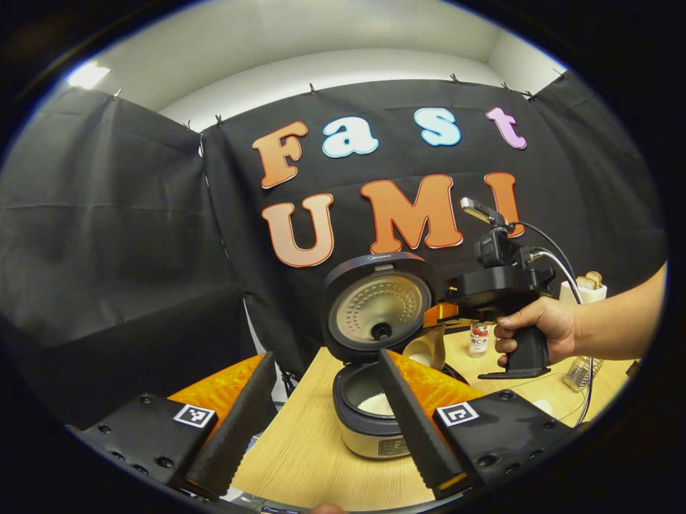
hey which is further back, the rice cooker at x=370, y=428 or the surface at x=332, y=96 the surface at x=332, y=96
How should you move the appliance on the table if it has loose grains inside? Keep it level and steady
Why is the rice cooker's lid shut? It isn't shut; the lid is open.
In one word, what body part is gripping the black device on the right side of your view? Hand
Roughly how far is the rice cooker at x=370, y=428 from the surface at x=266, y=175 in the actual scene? 1.072 m
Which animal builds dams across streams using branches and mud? The beaver
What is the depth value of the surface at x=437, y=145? 0.760 m
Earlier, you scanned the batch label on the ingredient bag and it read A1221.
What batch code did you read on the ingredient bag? A1221
